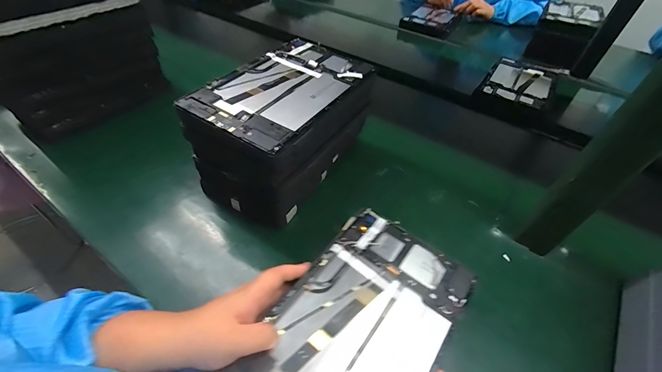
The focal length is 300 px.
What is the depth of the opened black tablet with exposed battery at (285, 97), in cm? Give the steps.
Edges: (174, 103), (373, 70)
Real size ~ 25.9 cm
Size in pixels = sqrt((373 - 174)**2 + (103 - 70)**2) = 202 px
Distance from the camera = focal length * real size / size in pixels = 300 * 25.9 / 202 = 38.5 cm
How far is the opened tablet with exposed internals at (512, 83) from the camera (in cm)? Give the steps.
Edges: (487, 73), (550, 92)
Real size ~ 15.9 cm
Size in pixels = sqrt((550 - 487)**2 + (92 - 73)**2) = 66 px
Distance from the camera = focal length * real size / size in pixels = 300 * 15.9 / 66 = 72.3 cm
